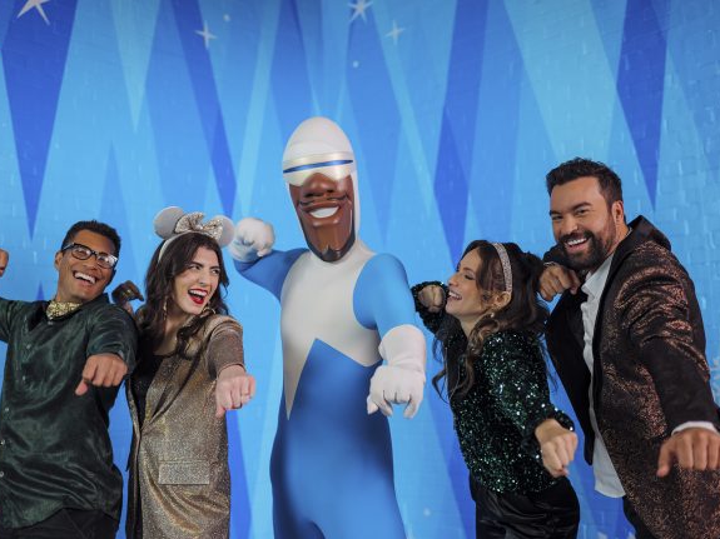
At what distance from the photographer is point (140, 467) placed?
7.32ft

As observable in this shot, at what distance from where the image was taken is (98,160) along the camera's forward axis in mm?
3397

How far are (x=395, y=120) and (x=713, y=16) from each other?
57.6 inches

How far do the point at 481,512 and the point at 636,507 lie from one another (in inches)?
19.4

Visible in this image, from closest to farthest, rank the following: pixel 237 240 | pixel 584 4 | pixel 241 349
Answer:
pixel 241 349 → pixel 237 240 → pixel 584 4

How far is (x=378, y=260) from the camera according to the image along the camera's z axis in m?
2.40

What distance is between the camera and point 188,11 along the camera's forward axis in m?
3.81

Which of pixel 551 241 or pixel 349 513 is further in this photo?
pixel 551 241

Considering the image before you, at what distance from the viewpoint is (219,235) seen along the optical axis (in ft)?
8.52

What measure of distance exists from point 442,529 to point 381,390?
1923mm

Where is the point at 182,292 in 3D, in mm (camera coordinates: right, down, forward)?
(-514, 65, 2426)

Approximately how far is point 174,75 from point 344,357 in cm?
190

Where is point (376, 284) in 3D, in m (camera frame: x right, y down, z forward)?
(0.05, 0.04, 2.33)

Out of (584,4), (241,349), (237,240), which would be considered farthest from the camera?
(584,4)

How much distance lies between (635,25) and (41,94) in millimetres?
2295

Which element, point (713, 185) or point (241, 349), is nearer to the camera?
point (241, 349)

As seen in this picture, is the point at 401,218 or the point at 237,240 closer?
the point at 237,240

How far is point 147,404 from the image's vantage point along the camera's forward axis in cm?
230

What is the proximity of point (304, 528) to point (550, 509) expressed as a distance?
0.68 metres

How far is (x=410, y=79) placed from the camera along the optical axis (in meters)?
3.92

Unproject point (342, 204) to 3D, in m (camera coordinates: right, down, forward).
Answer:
(-0.05, -0.19, 2.47)

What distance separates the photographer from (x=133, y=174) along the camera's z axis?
3510 mm

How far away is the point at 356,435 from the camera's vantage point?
7.71ft
